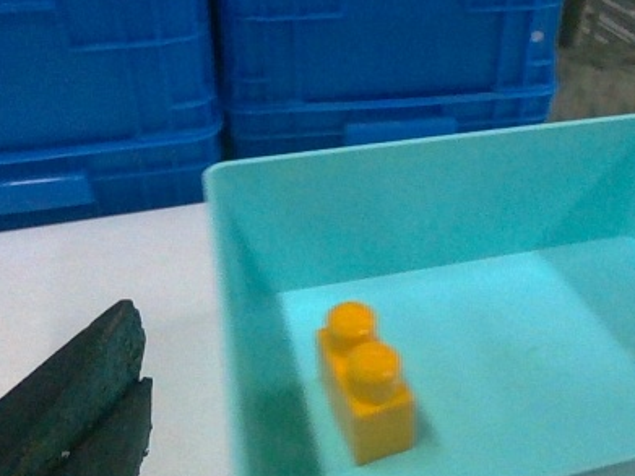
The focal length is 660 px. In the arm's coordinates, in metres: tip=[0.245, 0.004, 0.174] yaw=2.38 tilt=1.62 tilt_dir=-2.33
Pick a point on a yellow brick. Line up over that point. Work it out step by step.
Yellow brick: pixel (364, 382)
Going straight down, the gripper lands: below the picture
Offset right in the picture ≈ -0.006 m
Offset up in the picture ≈ 0.146 m
Picture right, in the arm's axes = (cos(yaw), sin(yaw)) = (cos(2.38), sin(2.38)) = (-0.724, 0.690)
Picture up, in the arm's axes = (-sin(yaw), cos(yaw)) = (-0.690, -0.724)
Move = offset right · picture right + offset up · picture up = -0.006 · (-0.724, 0.690) + 0.146 · (-0.690, -0.724) = (-0.096, -0.110) m
Target = tip + move = (0.245, 0.004) + (-0.096, -0.110) = (0.149, -0.106) m
Length of the move = √((-0.096)² + (-0.110)²) = 0.146 m
Already lined up (within 0.02 m)? 0.146 ≥ 0.02, so no
